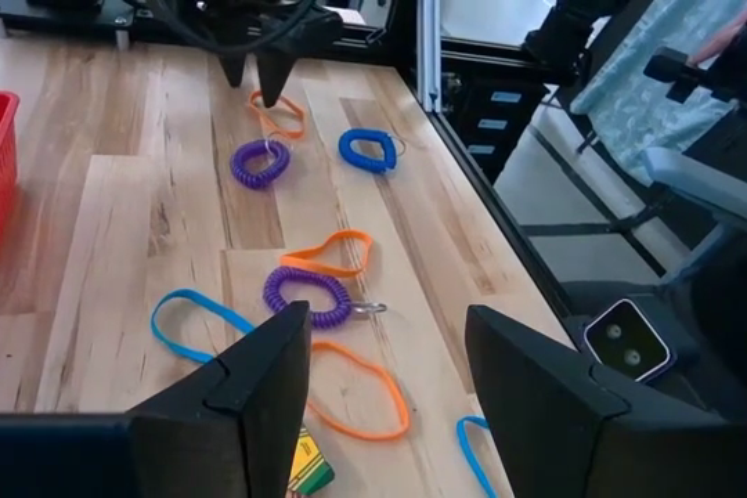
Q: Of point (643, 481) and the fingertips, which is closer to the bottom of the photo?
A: point (643, 481)
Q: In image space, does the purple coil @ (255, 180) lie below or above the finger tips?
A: above
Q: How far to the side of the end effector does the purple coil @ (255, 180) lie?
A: 3.3in to the left
